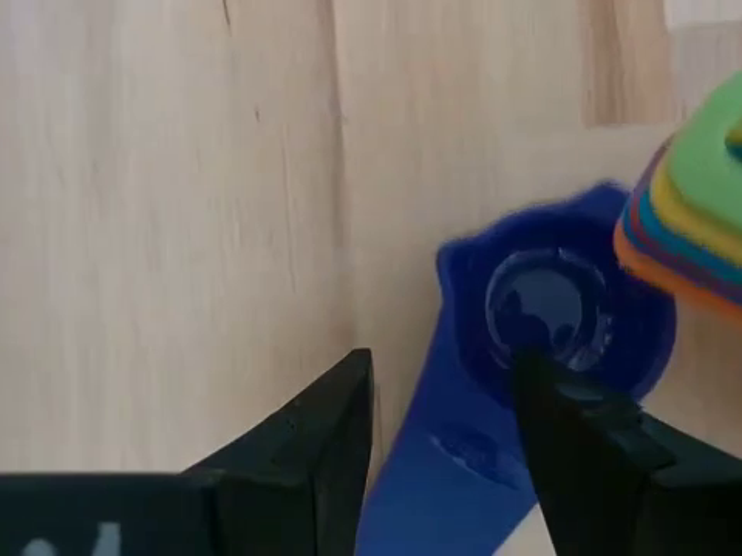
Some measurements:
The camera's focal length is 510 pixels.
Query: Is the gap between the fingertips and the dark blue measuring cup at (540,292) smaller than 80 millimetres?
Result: yep
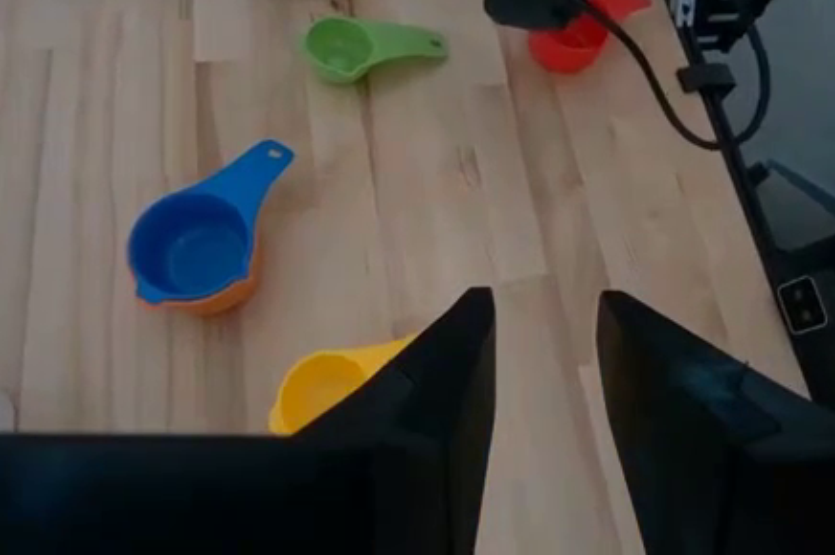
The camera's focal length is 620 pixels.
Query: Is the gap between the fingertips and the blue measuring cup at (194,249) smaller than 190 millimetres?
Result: nope
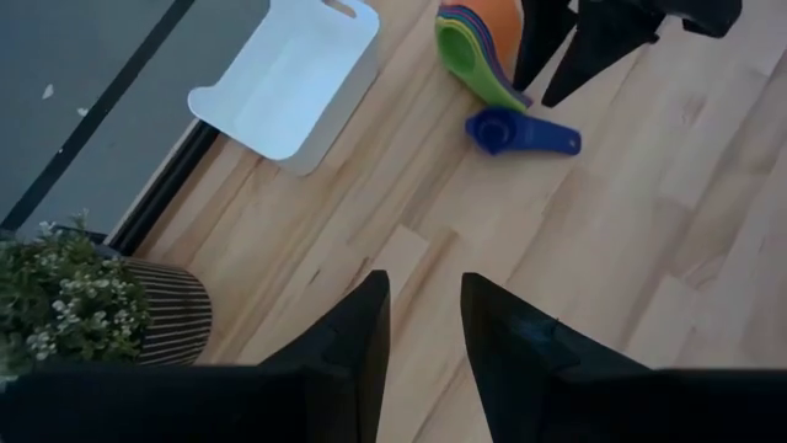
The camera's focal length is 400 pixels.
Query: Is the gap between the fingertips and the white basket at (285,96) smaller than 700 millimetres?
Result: yep
